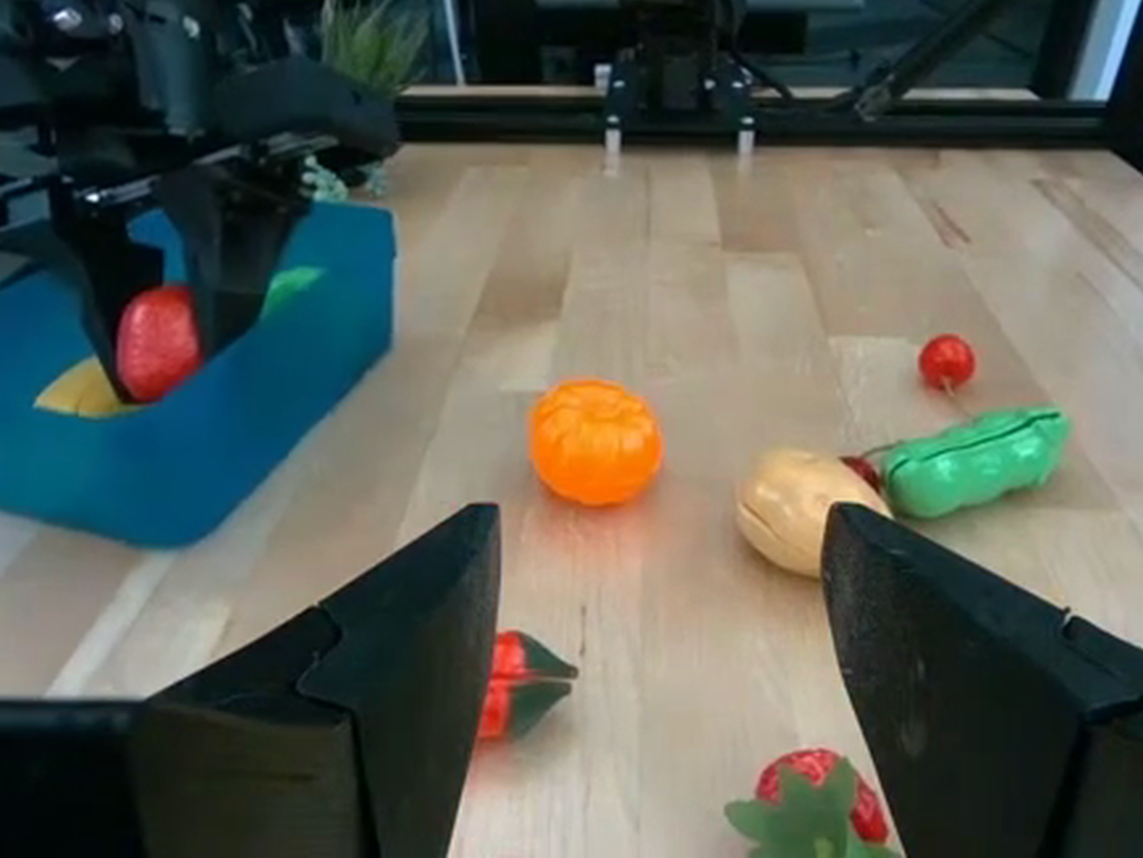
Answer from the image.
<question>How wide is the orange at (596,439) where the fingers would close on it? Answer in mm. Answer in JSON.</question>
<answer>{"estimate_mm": 50}</answer>
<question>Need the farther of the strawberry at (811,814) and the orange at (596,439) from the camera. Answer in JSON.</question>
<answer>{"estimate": "orange"}</answer>
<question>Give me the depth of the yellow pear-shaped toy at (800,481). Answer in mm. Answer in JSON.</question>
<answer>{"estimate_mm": 293}</answer>
